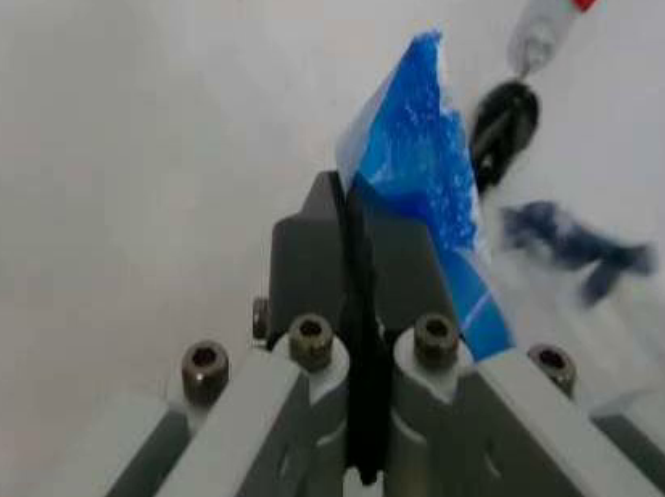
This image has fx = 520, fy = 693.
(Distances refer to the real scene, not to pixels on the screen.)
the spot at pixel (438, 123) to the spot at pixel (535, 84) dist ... 0.319 metres
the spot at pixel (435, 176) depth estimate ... 0.135 metres
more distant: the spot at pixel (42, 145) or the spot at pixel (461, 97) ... the spot at pixel (461, 97)
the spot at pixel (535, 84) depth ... 0.416 metres
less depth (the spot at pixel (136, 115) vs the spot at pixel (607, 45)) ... the spot at pixel (136, 115)
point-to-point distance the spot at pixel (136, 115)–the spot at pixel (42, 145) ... 0.068 metres
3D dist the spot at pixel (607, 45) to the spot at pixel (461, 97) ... 0.118 metres
